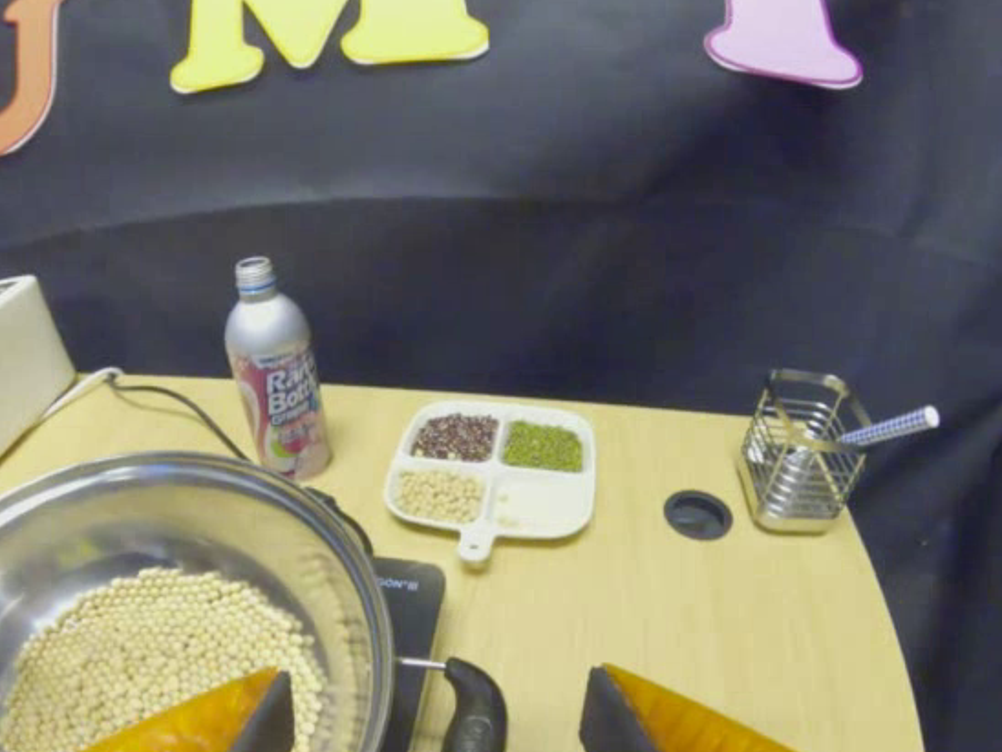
Question: Which half of the photo, left or right, would you crop off to get rid of the metal bottle at column 273, row 363?
Answer: left

Question: Pulling the pot at column 150, row 509 toward the side edge of the photo it's farthest from: right or left?
Answer: right

Question: Between the metal bottle at column 273, row 363 and the image centre, which has the larger pixel x-coordinate, the centre or the object?
Answer: the centre

